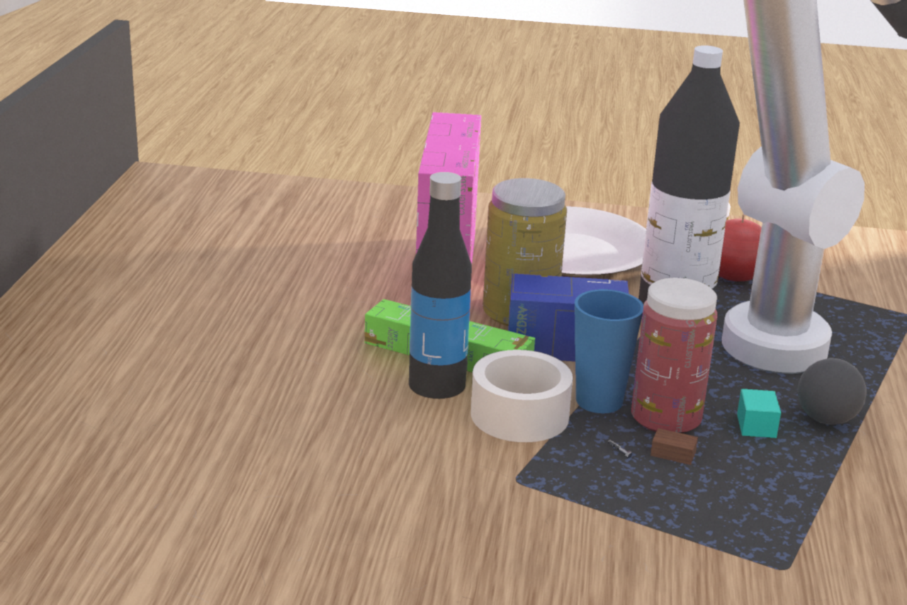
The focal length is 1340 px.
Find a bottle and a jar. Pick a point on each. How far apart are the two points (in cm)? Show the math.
Bottle: at (691, 178), depth: about 146.0 cm
Jar: at (521, 239), depth: about 146.2 cm
Gap across the image: about 19.7 cm
Depth gap = 146.2 - 146.0 = 0.2 cm
Straight-line distance = sqrt(gap across the image^2 + depth gap^2) = sqrt(19.7^2 + 0.2^2) = 19.7 cm
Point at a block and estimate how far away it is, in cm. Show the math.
Location: (758, 413)
Opposite edges: (757, 435), (760, 390)
Apparent size = sqrt((760 - 757)^2 + (435 - 390)^2) = 45 px
Actual size: about 4.6 cm
Depth = focal length * actual size / apparent size = 1340 * 4.6 / 45 = 137.0 cm
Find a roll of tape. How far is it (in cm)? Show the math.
Location: (517, 408)
Opposite edges: (471, 393), (570, 398)
Apparent size = sqrt((570 - 471)^2 + (398 - 393)^2) = 99 px
Actual size: about 9.6 cm
Depth = focal length * actual size / apparent size = 1340 * 9.6 / 99 = 129.9 cm
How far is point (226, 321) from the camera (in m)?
1.502
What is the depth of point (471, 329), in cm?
143.2
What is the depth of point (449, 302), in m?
1.323
